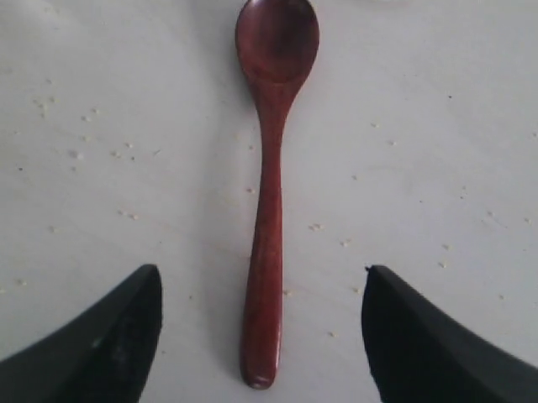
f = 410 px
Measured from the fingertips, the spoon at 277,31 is 14 centimetres away.
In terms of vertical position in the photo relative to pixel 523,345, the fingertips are further up.
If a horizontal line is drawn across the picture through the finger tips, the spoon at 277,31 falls above it.
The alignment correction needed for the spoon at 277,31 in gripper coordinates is 1 centimetre to the right and 7 centimetres up.
